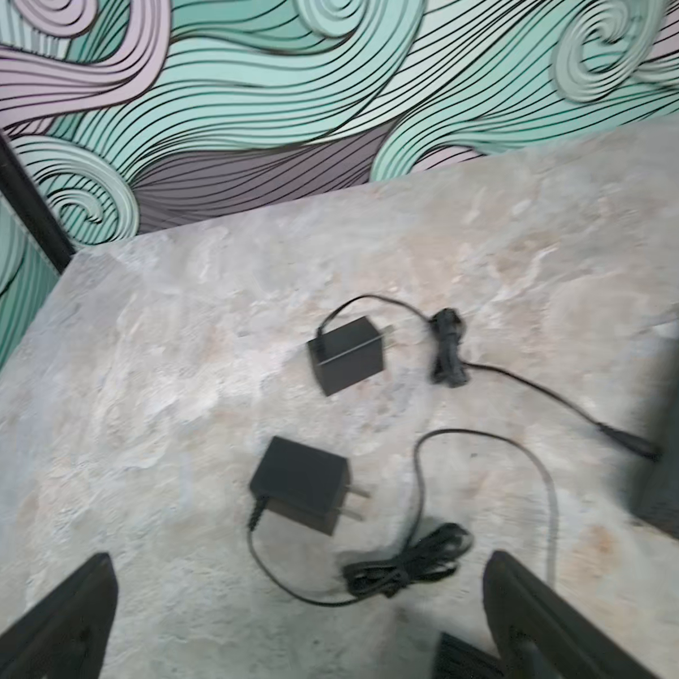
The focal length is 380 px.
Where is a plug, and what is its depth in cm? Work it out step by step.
Position in the image: (300, 484)
Edge pixels: (258, 465), (344, 499)
Apparent size = √((344 - 258)² + (499 - 465)²) = 92 px
True size ≈ 5.2 cm
Distance = focal length × true size / apparent size = 380 × 5.2 / 92 = 21.5 cm
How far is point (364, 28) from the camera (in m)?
0.422
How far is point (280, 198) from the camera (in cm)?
53.1
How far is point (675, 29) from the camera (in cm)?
43.4
